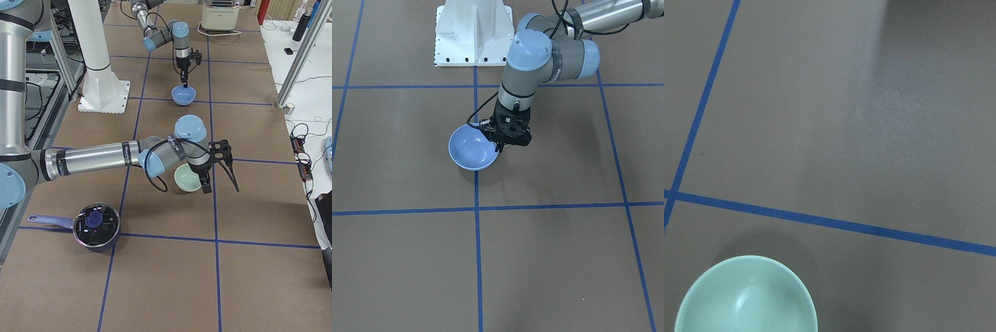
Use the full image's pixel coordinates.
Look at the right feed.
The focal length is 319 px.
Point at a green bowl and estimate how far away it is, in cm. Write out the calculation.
Location: (746, 298)
Edge pixels: (686, 293), (809, 293)
Apparent span = 809 - 686 = 123 px
True span ≈ 12.2 cm
Depth = focal length × true span / apparent span = 319 × 12.2 / 123 = 31.6 cm
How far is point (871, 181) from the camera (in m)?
0.380
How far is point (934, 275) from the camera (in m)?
0.351
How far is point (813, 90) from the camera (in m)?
0.414
